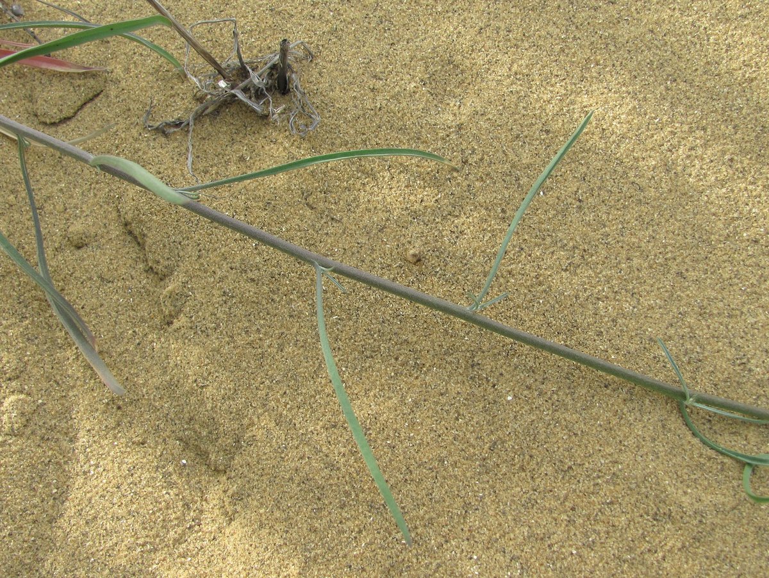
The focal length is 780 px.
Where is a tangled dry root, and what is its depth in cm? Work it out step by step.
Location: (247, 88)
Edge pixels: (150, 106), (297, 78)
Apparent size = sqrt((297 - 150)**2 + (106 - 78)**2) = 150 px
Real size ~ 4.7 cm
Distance from the camera = focal length * real size / apparent size = 780 * 4.7 / 150 = 24.4 cm
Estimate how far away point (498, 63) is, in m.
0.251
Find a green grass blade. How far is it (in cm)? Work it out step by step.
Location: (350, 412)
Edge pixels: (316, 263), (408, 544)
Apparent size = sqrt((408 - 316)**2 + (544 - 263)**2) = 296 px
Real size ~ 6.7 cm
Distance from the camera = focal length * real size / apparent size = 780 * 6.7 / 296 = 17.7 cm
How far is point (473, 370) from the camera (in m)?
0.225
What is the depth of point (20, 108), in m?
0.247
